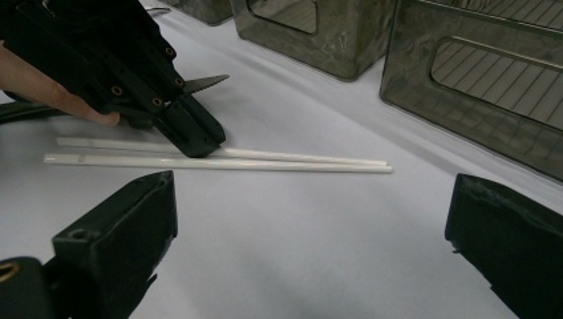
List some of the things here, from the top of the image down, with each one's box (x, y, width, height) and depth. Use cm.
1. clear gray plastic bin: [231, 0, 163, 81], 21.4 cm
2. clear gray plastic bin: [380, 0, 183, 181], 22.6 cm

